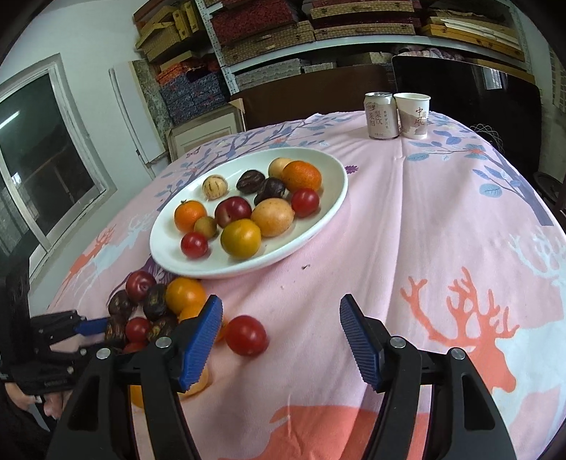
nearer item, the point at 384,207 vs the point at 454,304 ... the point at 454,304
distance from camera to the point at 135,172 ... 1.244 meters
more distant: the point at 430,113 or the point at 240,81 ... the point at 240,81
nearer the camera, the point at 316,393 or the point at 180,85 ... the point at 316,393
spatial distance the point at 240,81 to the point at 430,113 ... 1.120 meters
spatial distance the point at 384,207 to the point at 454,304 ... 0.130 meters
